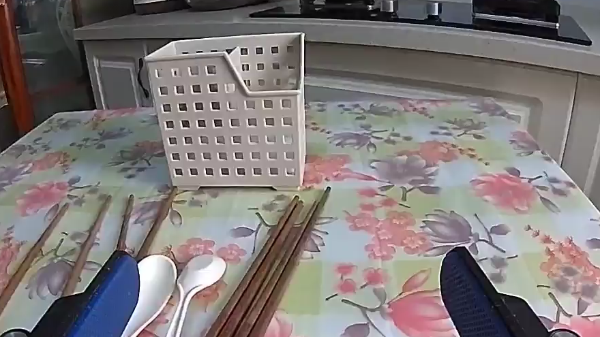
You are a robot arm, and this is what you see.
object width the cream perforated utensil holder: 6 inches.
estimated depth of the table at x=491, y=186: 16 inches.
